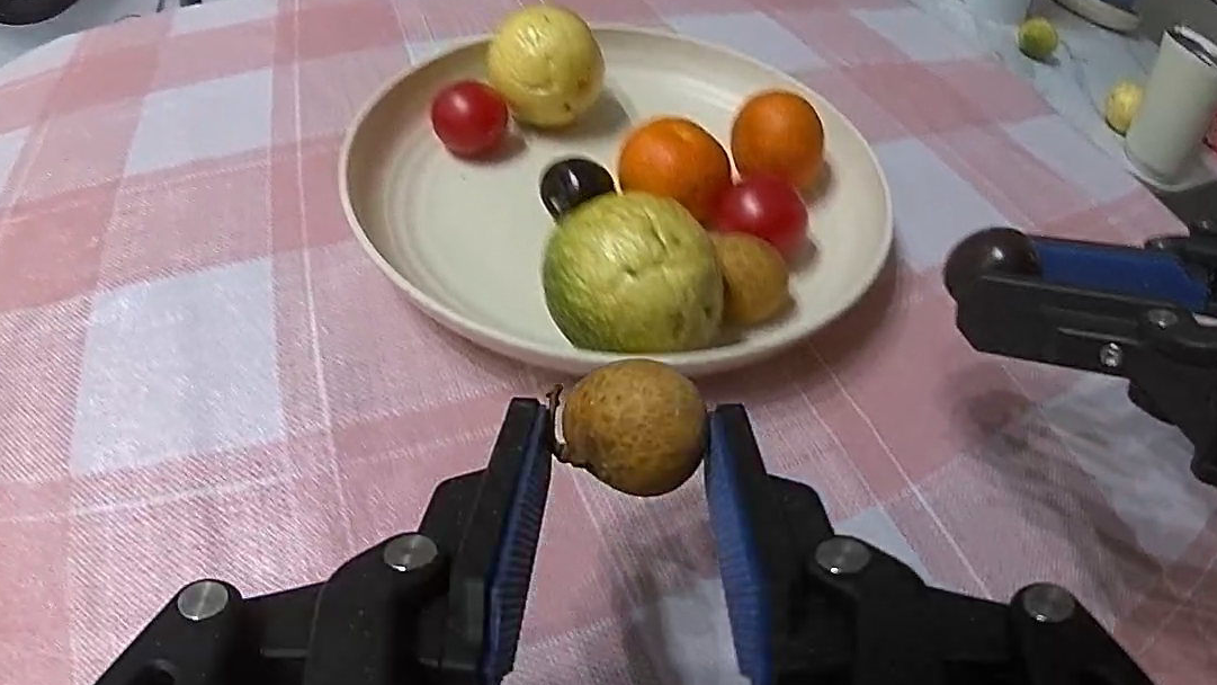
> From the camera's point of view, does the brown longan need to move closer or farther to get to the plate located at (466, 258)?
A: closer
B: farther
B
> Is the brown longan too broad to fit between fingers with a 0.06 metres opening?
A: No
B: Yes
A
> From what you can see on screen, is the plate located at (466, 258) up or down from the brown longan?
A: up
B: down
A
